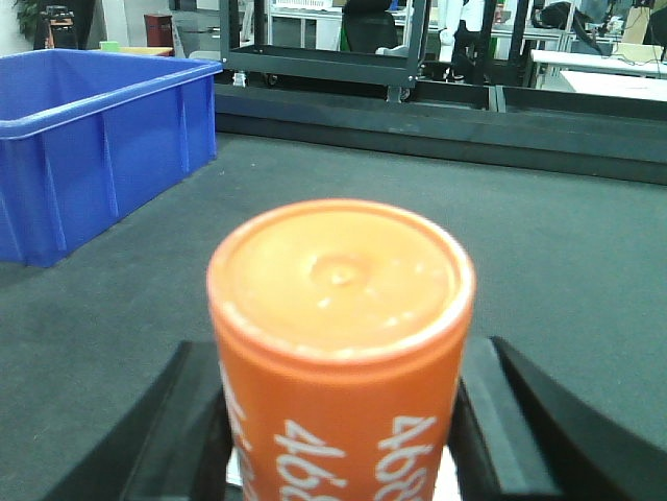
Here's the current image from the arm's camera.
Between the orange capacitor seen at x=338, y=334 and the point at x=648, y=238, the one that comes first in depth is the orange capacitor seen at x=338, y=334.
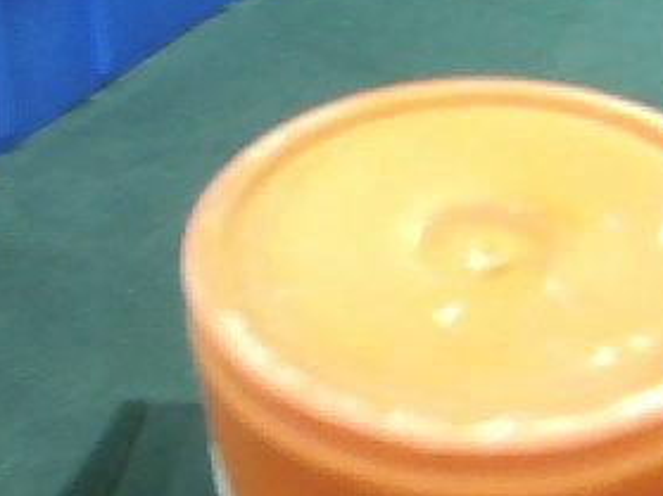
Between the orange capacitor seen at x=483, y=335 and the point at x=274, y=29, the one that comes first in depth is the orange capacitor seen at x=483, y=335.
